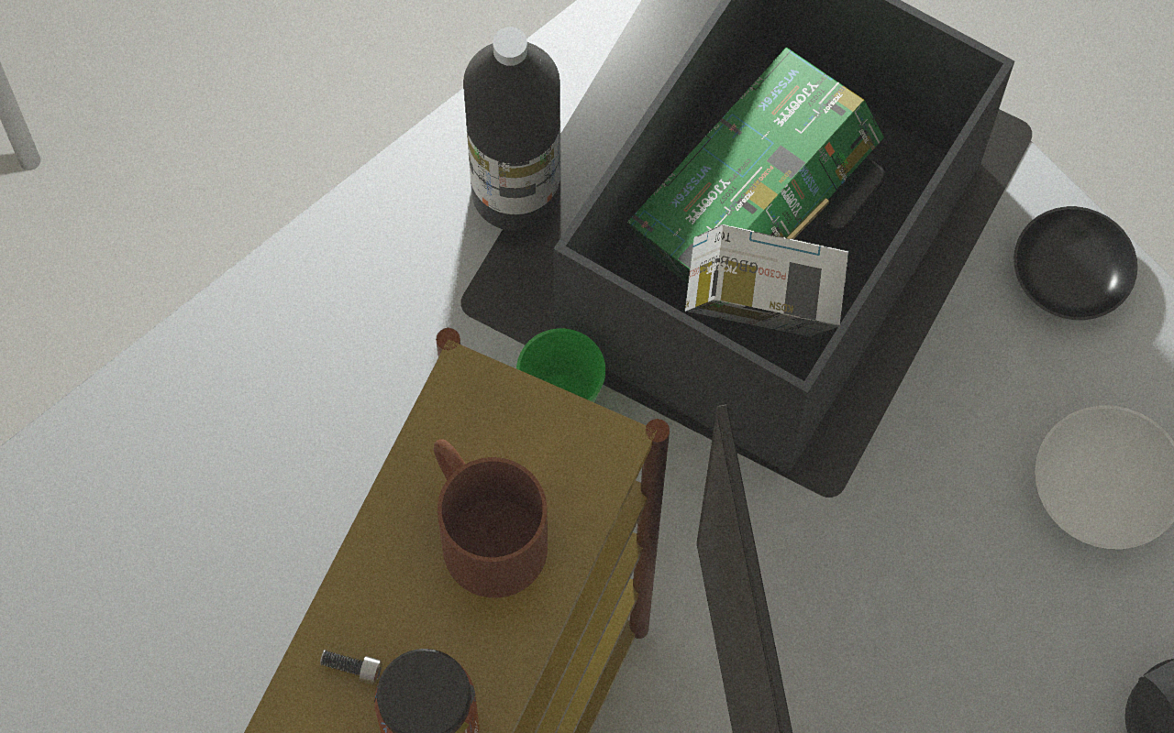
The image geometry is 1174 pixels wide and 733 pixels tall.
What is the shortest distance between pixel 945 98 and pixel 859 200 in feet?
0.45

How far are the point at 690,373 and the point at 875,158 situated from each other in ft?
1.14

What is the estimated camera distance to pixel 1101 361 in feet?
8.64

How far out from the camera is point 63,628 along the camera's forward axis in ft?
8.30

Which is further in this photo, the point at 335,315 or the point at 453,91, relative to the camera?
the point at 453,91

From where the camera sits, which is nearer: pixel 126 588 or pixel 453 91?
pixel 126 588

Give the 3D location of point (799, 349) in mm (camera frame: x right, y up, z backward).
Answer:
(204, 16, -2631)

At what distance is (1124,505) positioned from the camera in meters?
2.58

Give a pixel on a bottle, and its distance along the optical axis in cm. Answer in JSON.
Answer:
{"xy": [514, 131], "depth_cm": 246.9}

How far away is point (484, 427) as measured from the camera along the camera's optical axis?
6.636 feet

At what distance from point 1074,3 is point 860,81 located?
3.501 ft

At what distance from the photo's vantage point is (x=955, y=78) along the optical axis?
2573mm

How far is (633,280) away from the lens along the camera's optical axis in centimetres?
265.5

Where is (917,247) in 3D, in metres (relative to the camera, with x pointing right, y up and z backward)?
(0.311, 0.112, -2.580)

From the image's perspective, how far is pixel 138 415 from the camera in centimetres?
260.7

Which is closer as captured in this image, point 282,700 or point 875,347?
point 282,700

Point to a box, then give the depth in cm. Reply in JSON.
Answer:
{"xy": [760, 162], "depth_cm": 250.4}

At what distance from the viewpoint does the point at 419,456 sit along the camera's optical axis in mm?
2014

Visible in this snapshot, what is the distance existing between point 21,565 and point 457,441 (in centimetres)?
69.8
